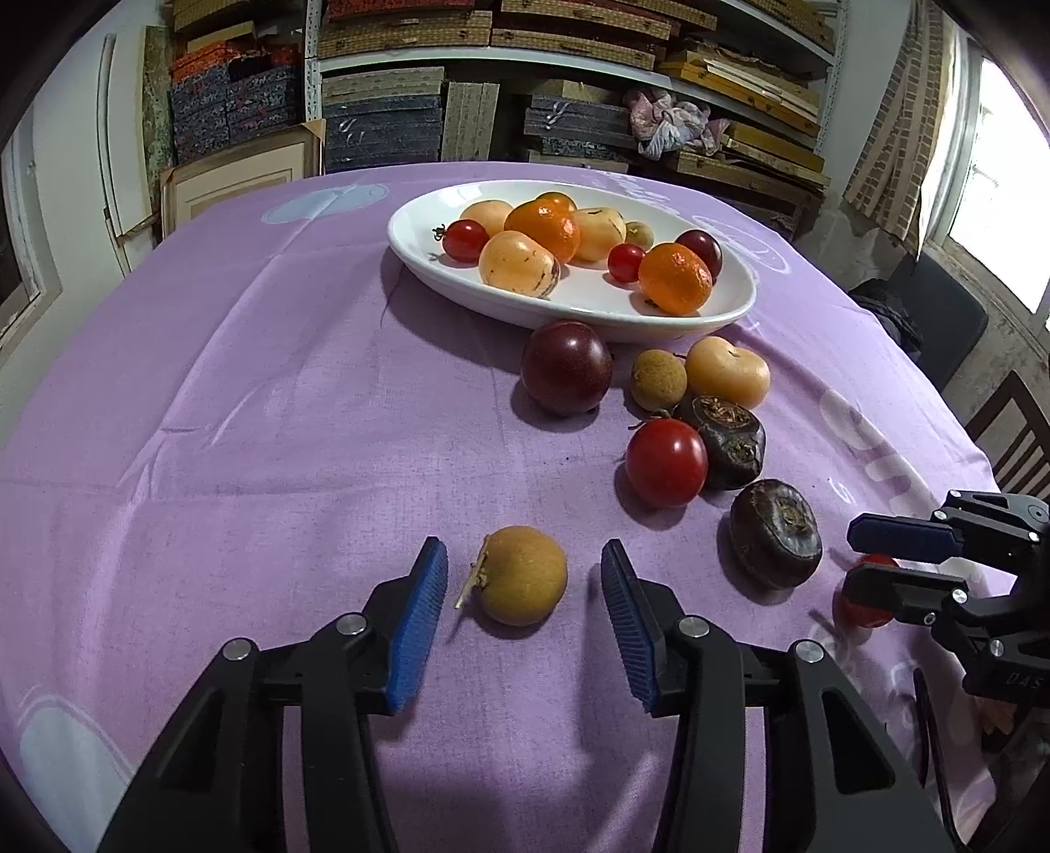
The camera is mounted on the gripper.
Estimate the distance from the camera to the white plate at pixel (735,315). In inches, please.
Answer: 7.5 in
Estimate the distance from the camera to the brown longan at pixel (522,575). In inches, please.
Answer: 4.2 in
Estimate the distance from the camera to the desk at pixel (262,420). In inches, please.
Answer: 6.3 in
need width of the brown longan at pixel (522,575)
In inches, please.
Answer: 1.0 in
